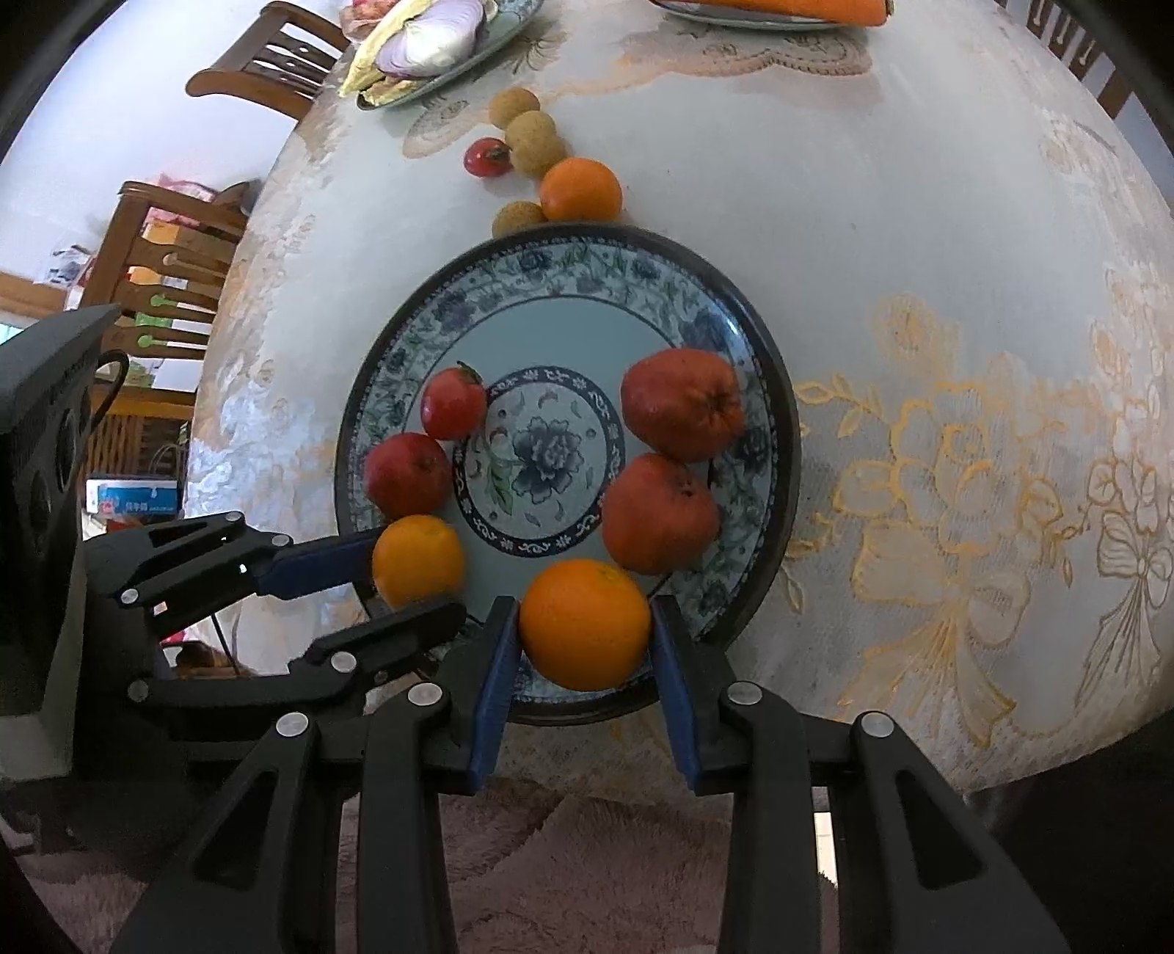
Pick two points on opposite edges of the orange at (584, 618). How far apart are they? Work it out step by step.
Actual size ~ 3.4 cm
Edges: (573, 689), (594, 561)
Size in the image = sqrt((594 - 573)**2 + (689 - 561)**2) = 130 px
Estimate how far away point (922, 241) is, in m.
0.118
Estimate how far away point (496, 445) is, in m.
0.163
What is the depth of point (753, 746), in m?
0.064
